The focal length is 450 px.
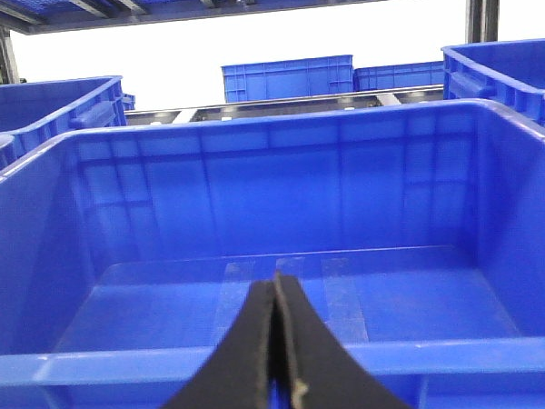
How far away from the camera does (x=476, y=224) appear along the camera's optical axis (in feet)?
1.495

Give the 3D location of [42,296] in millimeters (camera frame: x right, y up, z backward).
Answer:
(-199, -80, -390)

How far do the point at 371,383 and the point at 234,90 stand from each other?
1482 mm

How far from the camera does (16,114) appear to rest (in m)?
0.788

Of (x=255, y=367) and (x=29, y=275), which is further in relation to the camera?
(x=29, y=275)

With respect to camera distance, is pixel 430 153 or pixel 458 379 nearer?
pixel 458 379

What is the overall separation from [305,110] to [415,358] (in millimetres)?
1004

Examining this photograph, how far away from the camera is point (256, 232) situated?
0.497 metres

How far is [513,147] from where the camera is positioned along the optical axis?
14.62 inches

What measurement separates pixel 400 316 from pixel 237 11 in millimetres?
1922

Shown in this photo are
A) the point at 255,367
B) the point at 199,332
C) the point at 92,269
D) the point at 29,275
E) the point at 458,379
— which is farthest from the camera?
the point at 92,269

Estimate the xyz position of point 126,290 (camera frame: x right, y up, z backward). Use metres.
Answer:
(-0.153, -0.090, -0.474)

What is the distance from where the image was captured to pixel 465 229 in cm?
47.8

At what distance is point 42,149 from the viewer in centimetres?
41.4

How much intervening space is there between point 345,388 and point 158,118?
1.122 metres

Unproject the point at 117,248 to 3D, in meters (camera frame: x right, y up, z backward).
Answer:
(-0.176, -0.050, -0.508)

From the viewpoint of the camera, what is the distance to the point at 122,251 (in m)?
0.510

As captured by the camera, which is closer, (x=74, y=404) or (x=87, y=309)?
(x=74, y=404)

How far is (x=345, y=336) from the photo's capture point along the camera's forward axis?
389 millimetres

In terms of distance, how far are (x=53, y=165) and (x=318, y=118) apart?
0.845ft

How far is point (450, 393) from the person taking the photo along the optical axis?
164 millimetres

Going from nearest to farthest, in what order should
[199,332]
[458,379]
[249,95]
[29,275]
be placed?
[458,379] < [29,275] < [199,332] < [249,95]

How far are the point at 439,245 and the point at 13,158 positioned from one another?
0.455m
